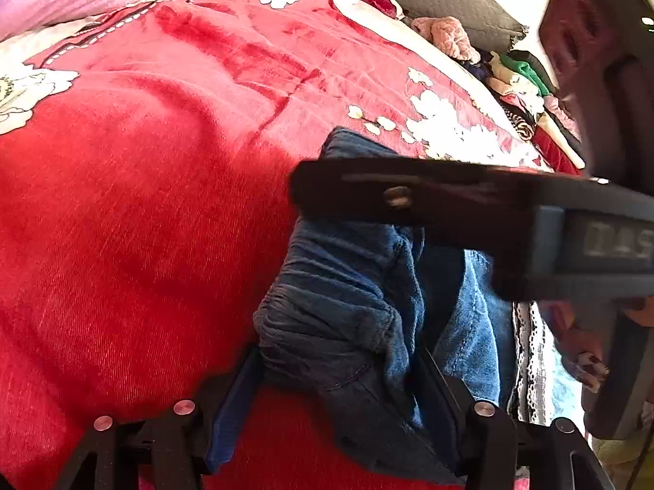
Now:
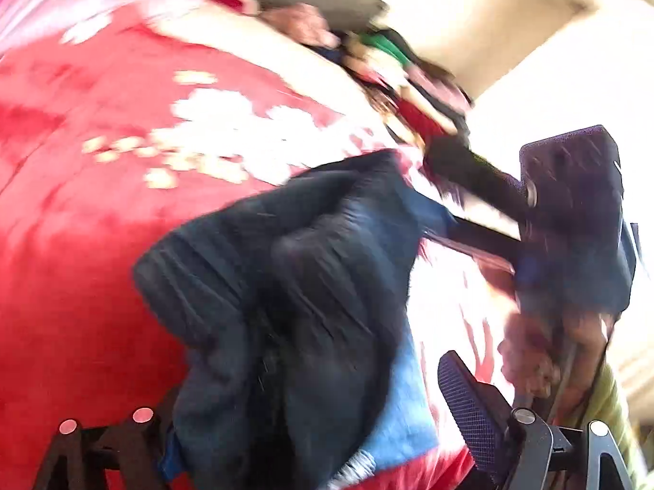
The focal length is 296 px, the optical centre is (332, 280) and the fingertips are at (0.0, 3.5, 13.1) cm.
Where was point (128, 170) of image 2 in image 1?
[397, 149]
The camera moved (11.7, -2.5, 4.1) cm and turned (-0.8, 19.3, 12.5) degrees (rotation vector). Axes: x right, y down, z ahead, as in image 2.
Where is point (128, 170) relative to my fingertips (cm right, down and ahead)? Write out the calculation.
In image 1: (397, 149)
Lens distortion: too large to triangulate
Estimated depth ≈ 18.3 cm
Right of the camera ≈ -16.4 cm
Down from the camera ≈ -8.8 cm
From the fingertips = (right, down, depth) − fingertips = (-16.4, -8.8, 18.3) − (0.0, 3.5, 13.1) = (-16.4, -12.3, 5.2) cm
Between the fingers? no
